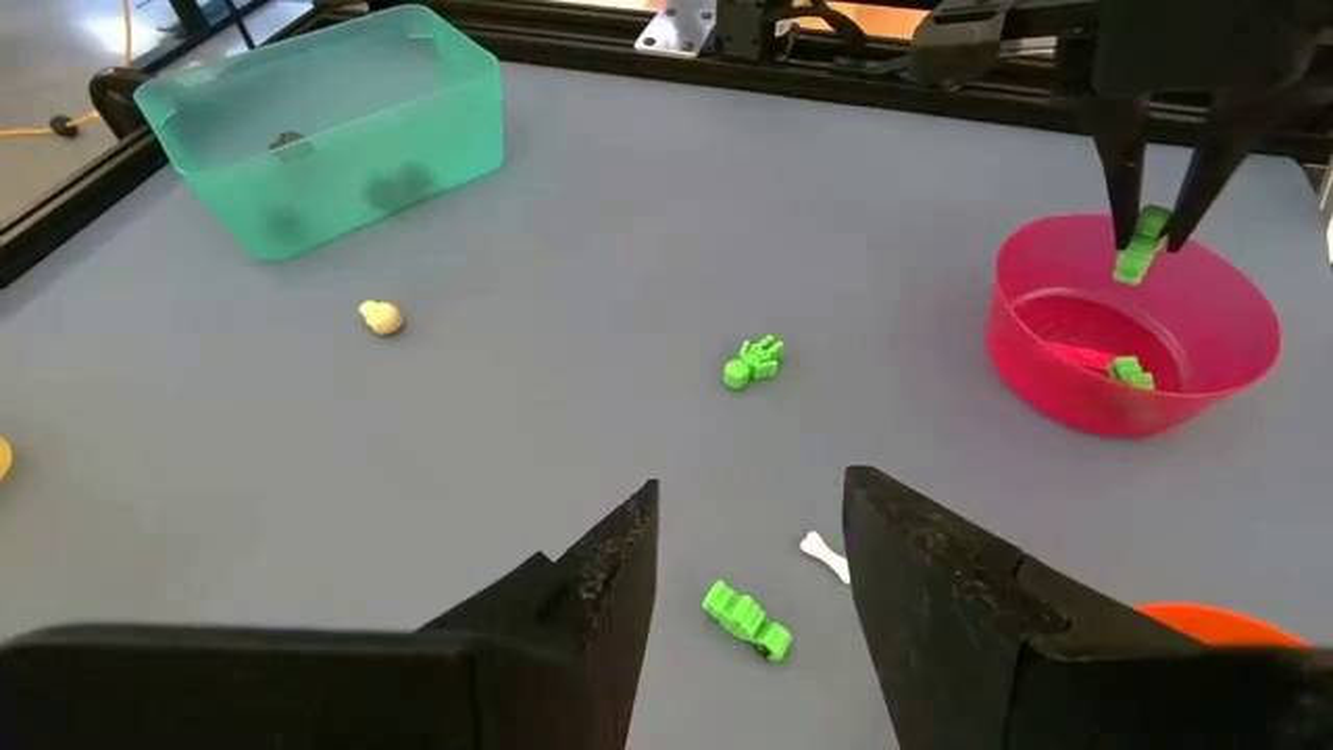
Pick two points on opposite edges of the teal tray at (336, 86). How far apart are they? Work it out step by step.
Physical size ~ 17.9 cm
Edges: (187, 180), (501, 75)
Size in pixels = sqrt((501 - 187)**2 + (180 - 75)**2) = 331 px
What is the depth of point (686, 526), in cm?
28.3
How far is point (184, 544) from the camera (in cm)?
28.2
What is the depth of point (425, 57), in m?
0.477
